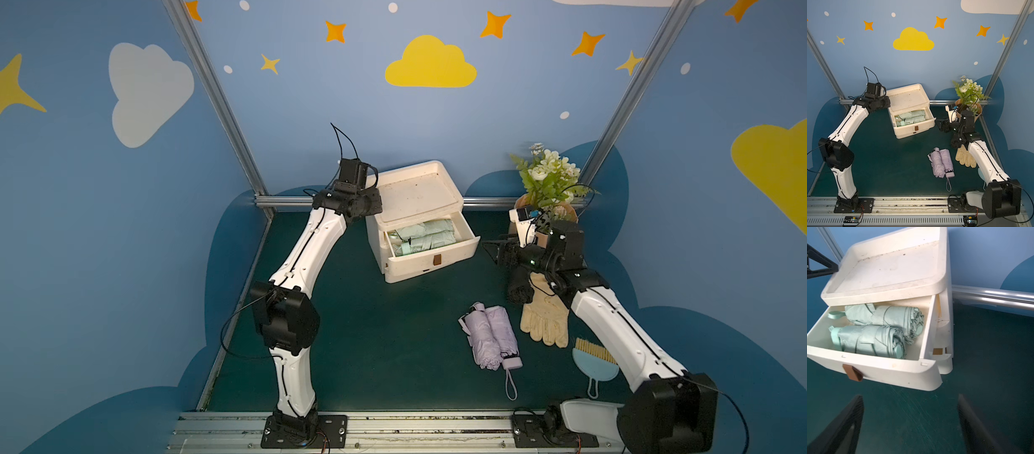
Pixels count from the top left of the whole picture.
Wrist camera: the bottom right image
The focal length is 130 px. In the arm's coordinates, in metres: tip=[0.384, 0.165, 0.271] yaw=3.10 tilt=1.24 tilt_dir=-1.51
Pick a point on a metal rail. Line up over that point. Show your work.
Metal rail: pixel (1025, 300)
Going straight down, the gripper lands at: (943, 446)
Error right in the picture: about 0.270 m
Error up in the picture: about 0.275 m
Picture right, in the arm's axes = (cos(yaw), sin(yaw)) = (cos(3.10), sin(3.10)) = (-0.999, 0.042)
Picture up, in the arm's axes = (-sin(yaw), cos(yaw)) = (-0.042, -0.999)
Move = error right * picture right + error up * picture up = 0.270 * (-0.999, 0.042) + 0.275 * (-0.042, -0.999) = (-0.281, -0.263) m
New position = tip + move = (0.384, 0.165) + (-0.281, -0.263) = (0.103, -0.098) m
Distance to move = sqrt((-0.281)^2 + (-0.263)^2) = 0.385 m
Lined up to begin with (within 0.02 m)? 0.385 >= 0.02, so no
